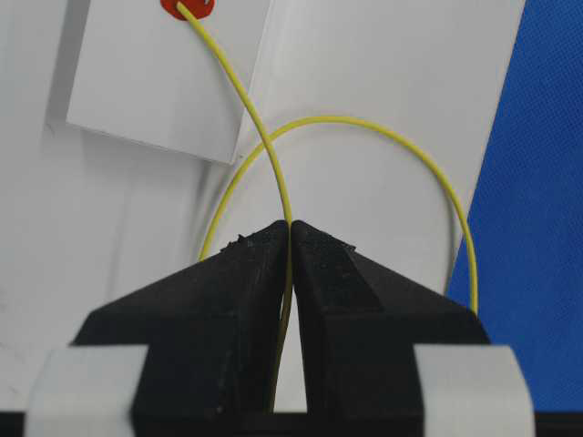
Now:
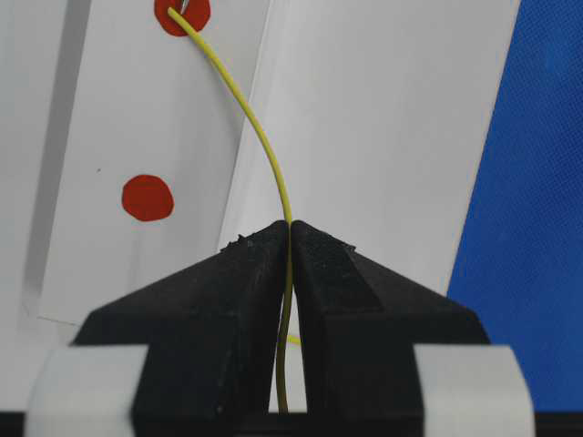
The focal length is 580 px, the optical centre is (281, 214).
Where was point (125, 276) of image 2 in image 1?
[159, 81]
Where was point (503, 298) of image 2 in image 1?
[546, 146]
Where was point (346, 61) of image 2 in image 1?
out of view
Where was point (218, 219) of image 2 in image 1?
[259, 23]
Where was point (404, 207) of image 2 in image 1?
[447, 38]
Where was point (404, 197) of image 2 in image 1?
[448, 27]
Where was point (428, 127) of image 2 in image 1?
out of view
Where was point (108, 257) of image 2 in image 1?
[143, 59]
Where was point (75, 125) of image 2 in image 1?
out of view
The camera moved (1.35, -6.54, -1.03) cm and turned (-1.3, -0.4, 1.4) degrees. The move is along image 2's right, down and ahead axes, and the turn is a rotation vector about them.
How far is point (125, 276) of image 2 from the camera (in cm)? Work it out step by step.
In image 1: (159, 81)
Lens distortion: small
Without the rotation = (159, 81) rotated by (1.3, 0.4, -1.4) degrees = (159, 70)
Parallax in y = 70 - 276 = -206 px
Pixels from centre = 70 - 214 = -144 px
Depth = (focal length · move down - pixels from centre · move ahead) / parallax = (580 · (-6.54) - (-144) · (-1.03)) / (-206) = (-3793.2 - 148.32) / (-206) = -3941.52 / (-206) = 19.1 cm
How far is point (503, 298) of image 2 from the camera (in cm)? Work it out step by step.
In image 1: (546, 146)
Lens distortion: small
Without the rotation = (546, 146) rotated by (1.3, 0.4, -1.4) degrees = (550, 126)
Parallax in y = 126 - 298 = -172 px
Pixels from centre = 126 - 214 = -88 px
Depth = (focal length · move down - pixels from centre · move ahead) / parallax = (580 · (-6.54) - (-88) · (-1.03)) / (-172) = (-3793.2 - 90.64) / (-172) = -3883.84 / (-172) = 22.6 cm
